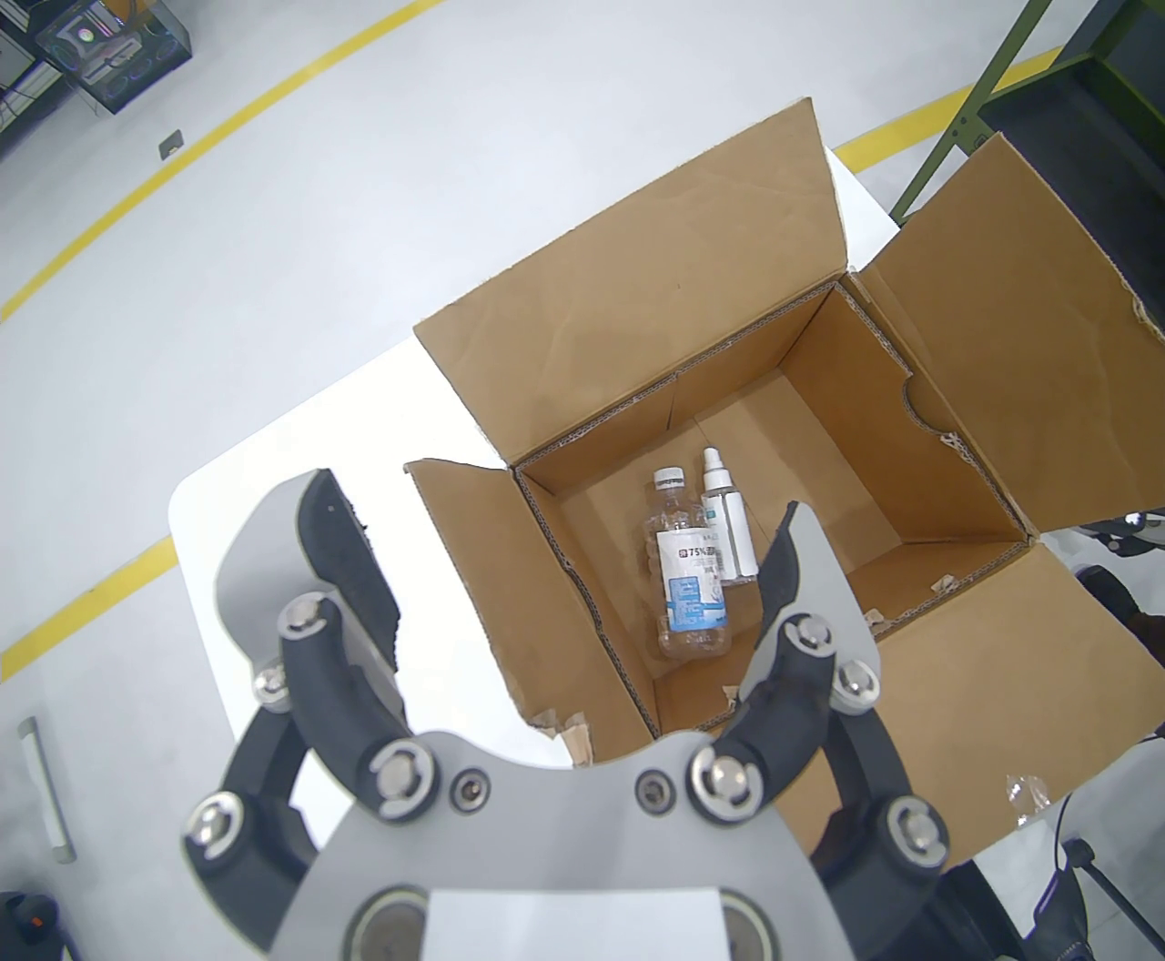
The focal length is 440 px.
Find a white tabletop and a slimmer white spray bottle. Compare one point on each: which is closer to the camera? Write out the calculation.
White tabletop: at (300, 453), depth ≈ 55.7 cm
Slimmer white spray bottle: at (729, 520), depth ≈ 42.6 cm
Compare the depths: 42.6 < 55.7
Closer to the camera: slimmer white spray bottle
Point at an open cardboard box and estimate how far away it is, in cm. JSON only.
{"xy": [912, 440], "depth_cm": 34.0}
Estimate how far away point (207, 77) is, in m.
1.63
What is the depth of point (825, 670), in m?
0.08
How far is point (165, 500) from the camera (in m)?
1.31
